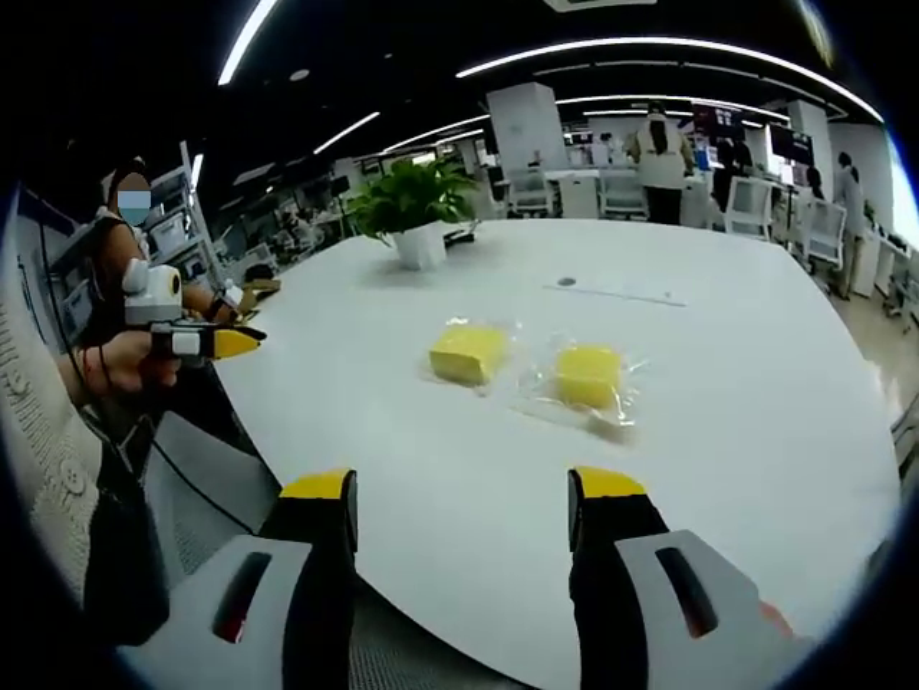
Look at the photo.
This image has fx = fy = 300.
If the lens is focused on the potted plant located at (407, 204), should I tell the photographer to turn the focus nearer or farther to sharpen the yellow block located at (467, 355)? nearer
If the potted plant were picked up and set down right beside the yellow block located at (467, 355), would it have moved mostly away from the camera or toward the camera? toward the camera
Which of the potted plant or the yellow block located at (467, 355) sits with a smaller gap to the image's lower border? the yellow block
